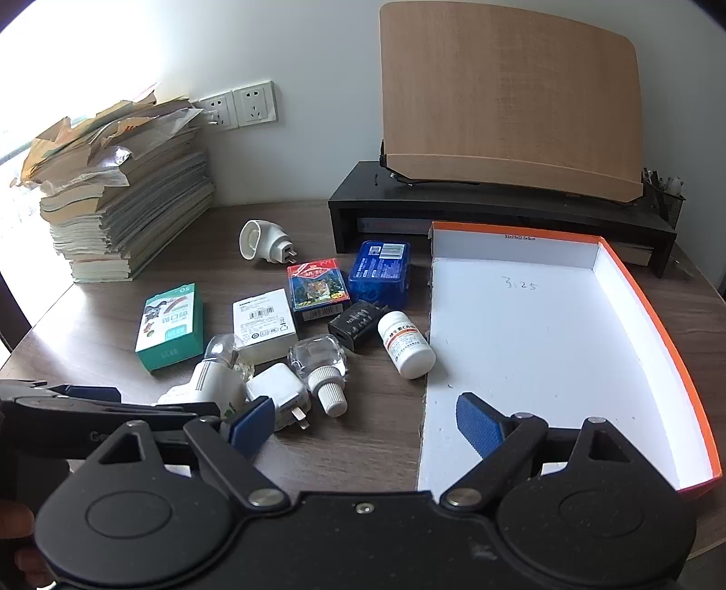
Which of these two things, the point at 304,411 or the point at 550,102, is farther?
the point at 550,102

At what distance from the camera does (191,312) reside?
0.324 metres

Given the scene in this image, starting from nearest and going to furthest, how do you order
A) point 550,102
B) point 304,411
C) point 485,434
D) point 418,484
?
1. point 485,434
2. point 418,484
3. point 304,411
4. point 550,102

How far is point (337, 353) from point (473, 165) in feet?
0.988

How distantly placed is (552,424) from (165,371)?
36.4 cm

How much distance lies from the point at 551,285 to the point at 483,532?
37.4 cm

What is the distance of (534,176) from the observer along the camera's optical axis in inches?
14.83

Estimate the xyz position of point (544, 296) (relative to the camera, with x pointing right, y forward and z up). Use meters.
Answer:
(0.201, 0.340, 0.024)

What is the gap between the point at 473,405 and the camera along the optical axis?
11.9 cm

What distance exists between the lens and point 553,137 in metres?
0.356

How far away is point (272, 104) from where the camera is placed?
0.515 meters

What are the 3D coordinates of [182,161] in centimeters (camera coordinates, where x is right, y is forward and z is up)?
(-34.8, 52.8, 29.7)

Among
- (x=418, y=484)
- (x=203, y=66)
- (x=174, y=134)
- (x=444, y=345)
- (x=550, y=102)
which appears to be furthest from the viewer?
(x=203, y=66)

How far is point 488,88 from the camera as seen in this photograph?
13.75 inches

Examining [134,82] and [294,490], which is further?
[134,82]

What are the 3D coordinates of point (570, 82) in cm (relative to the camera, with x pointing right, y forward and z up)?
(27.9, 31.2, 31.9)

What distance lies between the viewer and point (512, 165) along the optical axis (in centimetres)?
37.8

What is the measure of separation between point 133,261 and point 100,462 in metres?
0.526

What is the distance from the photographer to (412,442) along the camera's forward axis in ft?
0.762

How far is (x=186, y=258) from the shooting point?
1.611ft

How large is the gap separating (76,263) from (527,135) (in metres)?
0.788

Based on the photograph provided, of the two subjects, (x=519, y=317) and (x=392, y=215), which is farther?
(x=392, y=215)

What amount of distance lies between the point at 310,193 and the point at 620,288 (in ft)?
1.808
